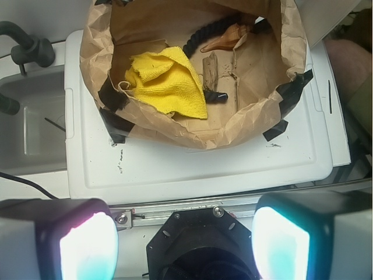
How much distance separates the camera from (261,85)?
11.30 inches

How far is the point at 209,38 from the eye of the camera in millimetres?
310

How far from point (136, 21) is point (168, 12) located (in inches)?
2.08

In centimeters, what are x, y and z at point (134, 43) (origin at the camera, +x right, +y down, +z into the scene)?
(-7.0, -16.1, 30.7)

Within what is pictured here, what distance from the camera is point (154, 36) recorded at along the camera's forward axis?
30.8 centimetres

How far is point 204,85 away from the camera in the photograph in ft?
0.979

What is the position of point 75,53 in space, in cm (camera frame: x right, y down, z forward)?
(-17.5, -15.5, 31.9)

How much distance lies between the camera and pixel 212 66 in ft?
0.978

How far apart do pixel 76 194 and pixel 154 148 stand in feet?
0.462

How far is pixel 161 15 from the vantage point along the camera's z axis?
11.43 inches

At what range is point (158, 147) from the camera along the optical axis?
29.5cm

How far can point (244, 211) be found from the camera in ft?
0.927

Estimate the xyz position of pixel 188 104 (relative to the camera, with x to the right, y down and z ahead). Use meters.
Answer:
(0.017, -0.057, 0.282)

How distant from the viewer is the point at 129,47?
30.6cm
